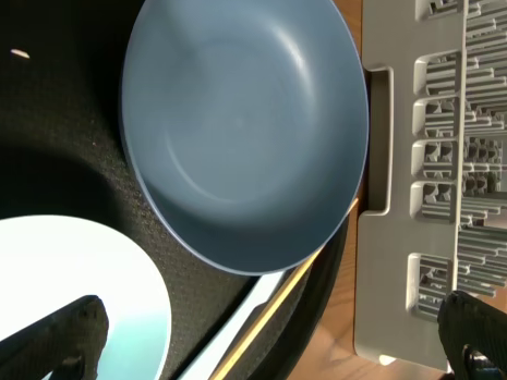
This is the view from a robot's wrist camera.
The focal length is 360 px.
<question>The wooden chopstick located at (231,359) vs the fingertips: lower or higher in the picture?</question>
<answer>Lower</answer>
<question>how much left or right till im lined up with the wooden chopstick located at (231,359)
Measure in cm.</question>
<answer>Left 3.1 centimeters</answer>
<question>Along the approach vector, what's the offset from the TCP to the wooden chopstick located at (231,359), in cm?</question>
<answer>10.6 centimeters</answer>
